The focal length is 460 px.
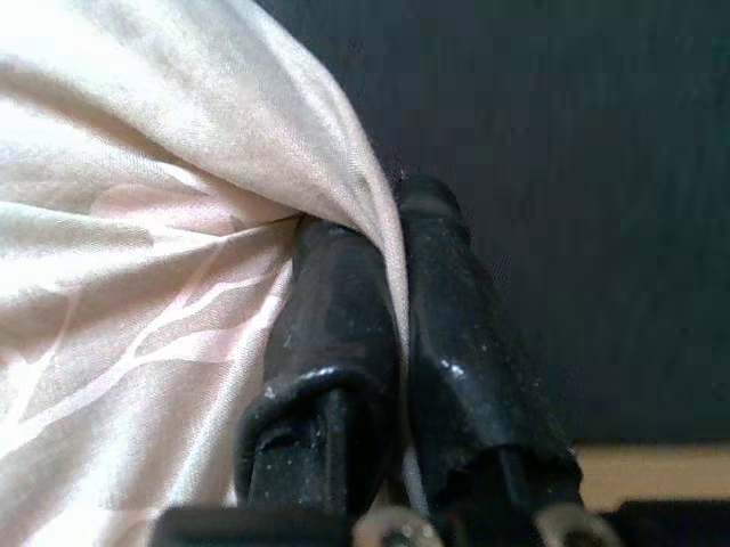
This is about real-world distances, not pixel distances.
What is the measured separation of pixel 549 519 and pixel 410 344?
2.9 centimetres

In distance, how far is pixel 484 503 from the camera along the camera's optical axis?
0.229ft

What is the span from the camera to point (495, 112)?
0.19 metres

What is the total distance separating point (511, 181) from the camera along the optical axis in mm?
195

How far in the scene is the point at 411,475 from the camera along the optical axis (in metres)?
0.06

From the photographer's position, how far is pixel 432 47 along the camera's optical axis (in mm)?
193

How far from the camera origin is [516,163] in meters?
0.19

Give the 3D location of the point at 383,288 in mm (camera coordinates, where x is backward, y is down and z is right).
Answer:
(-59, 2, 2)

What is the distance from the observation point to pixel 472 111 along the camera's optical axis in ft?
0.64

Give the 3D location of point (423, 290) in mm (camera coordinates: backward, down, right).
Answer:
(-58, 2, 7)

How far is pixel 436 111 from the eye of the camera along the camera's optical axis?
0.20m

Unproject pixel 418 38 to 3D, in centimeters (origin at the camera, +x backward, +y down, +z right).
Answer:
(-19.4, -10.0, 2.2)

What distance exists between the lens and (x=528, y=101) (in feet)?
0.60
